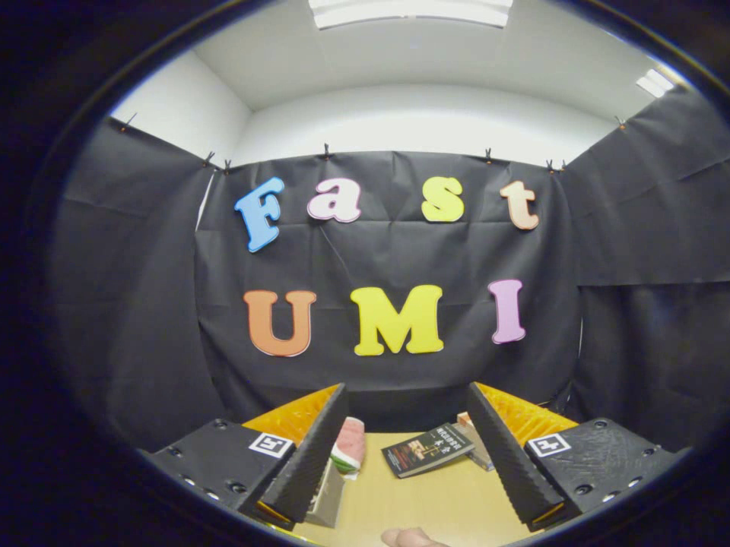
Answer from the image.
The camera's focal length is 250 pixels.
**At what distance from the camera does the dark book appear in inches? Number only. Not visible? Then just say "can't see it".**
21.2

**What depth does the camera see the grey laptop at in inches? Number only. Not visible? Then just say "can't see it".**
can't see it

